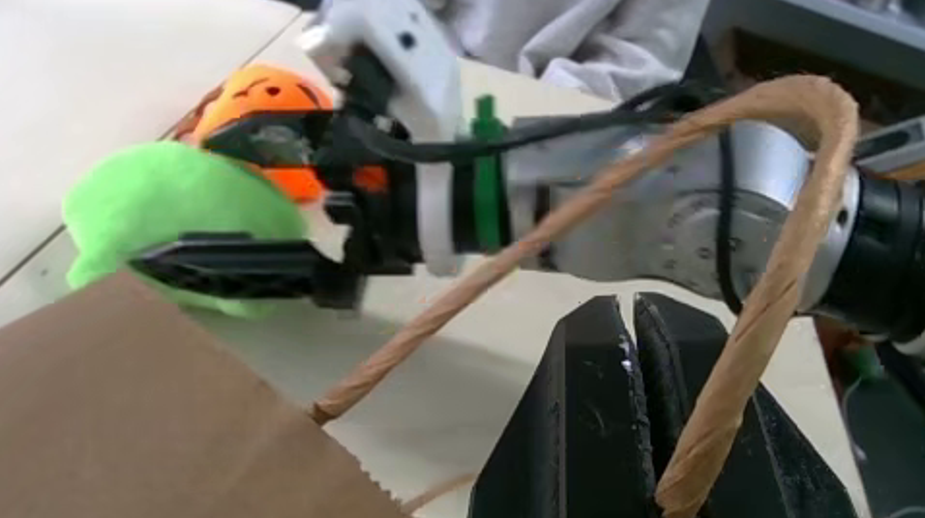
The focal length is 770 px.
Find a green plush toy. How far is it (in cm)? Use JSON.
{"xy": [155, 194], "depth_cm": 31.6}
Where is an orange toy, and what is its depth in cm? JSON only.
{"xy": [260, 87], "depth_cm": 41.9}
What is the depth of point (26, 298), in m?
0.326
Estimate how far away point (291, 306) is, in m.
0.355
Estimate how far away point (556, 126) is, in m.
0.290
